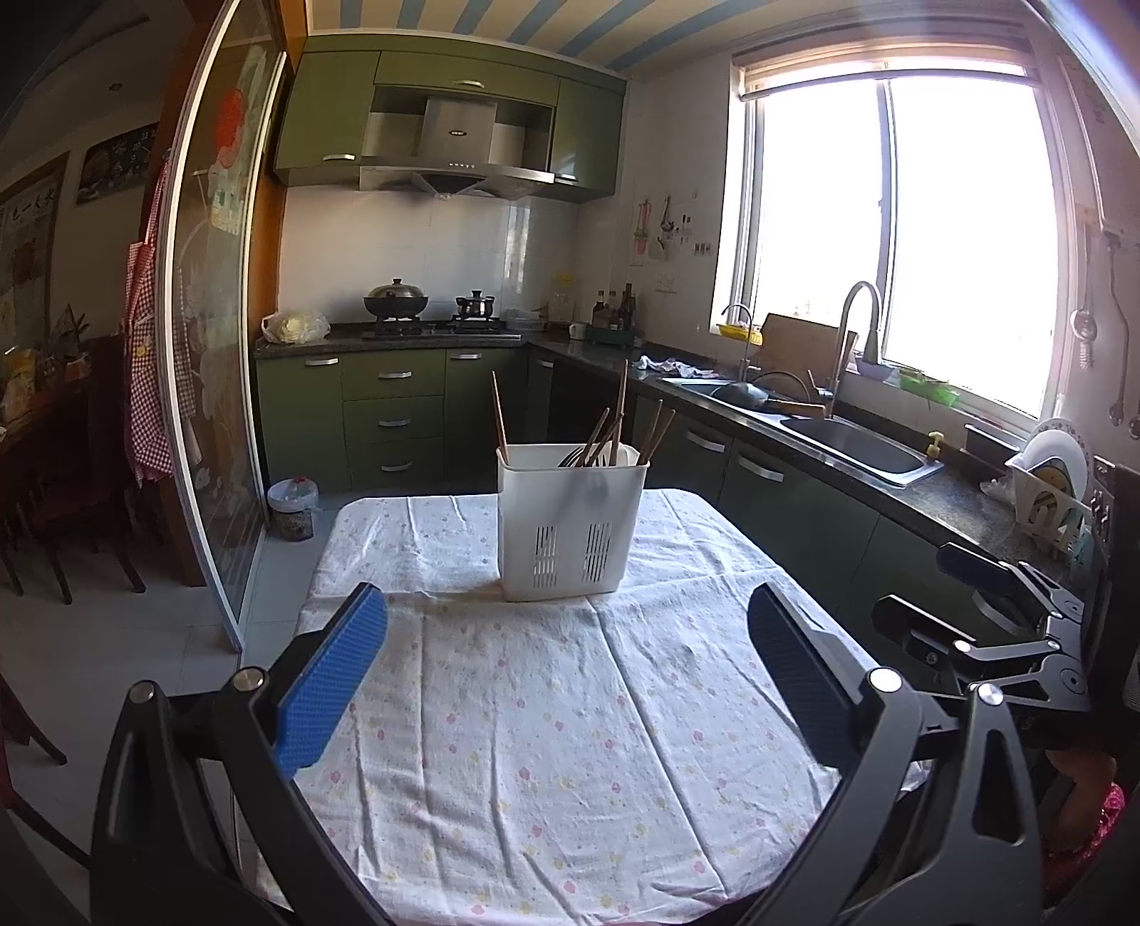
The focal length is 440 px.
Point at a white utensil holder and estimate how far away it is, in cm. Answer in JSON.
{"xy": [568, 522], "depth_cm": 42.8}
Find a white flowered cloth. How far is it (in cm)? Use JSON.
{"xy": [603, 757], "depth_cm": 28.4}
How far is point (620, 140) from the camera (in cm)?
195.5
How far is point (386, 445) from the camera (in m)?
1.927
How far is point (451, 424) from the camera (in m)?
2.034
